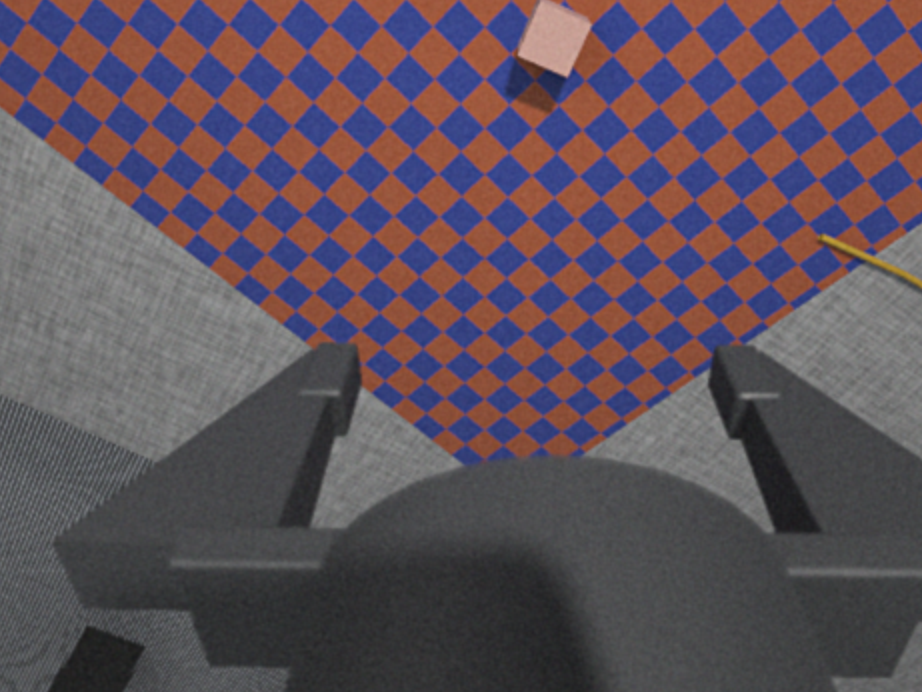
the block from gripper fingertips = 0.177 m
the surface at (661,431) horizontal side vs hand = right
